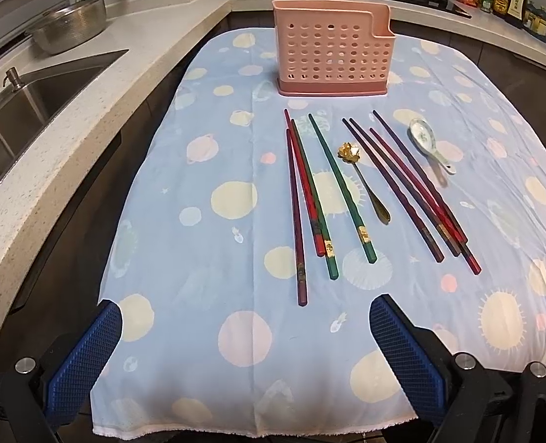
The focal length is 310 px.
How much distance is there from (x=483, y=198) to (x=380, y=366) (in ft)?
0.822

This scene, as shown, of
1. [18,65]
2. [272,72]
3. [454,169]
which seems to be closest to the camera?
[454,169]

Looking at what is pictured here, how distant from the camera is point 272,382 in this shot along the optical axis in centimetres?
21.6

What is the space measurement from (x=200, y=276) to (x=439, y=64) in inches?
25.83

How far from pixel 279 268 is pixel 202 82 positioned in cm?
37.8

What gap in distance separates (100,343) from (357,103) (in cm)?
45.6

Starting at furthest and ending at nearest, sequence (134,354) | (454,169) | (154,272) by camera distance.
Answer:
(454,169), (154,272), (134,354)

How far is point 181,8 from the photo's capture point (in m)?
0.684

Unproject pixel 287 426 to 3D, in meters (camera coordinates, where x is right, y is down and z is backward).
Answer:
(0.015, 0.161, -0.200)

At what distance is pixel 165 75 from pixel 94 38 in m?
0.408

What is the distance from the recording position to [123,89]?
1.260 ft

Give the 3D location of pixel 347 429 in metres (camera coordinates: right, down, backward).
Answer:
(0.063, 0.165, -0.196)

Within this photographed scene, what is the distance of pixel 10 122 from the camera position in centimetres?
51.8

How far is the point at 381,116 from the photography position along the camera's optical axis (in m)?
0.413

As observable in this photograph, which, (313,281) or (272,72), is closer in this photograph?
(313,281)

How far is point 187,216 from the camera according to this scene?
1.033 ft

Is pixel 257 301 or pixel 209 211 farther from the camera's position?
pixel 209 211

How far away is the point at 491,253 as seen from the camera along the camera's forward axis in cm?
27.3

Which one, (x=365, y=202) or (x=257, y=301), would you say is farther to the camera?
(x=365, y=202)

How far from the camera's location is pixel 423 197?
321 mm

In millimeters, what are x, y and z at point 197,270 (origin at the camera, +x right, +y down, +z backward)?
(-70, 47, -277)

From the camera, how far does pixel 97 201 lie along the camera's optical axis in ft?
1.193

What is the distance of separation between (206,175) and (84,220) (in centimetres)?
17.4
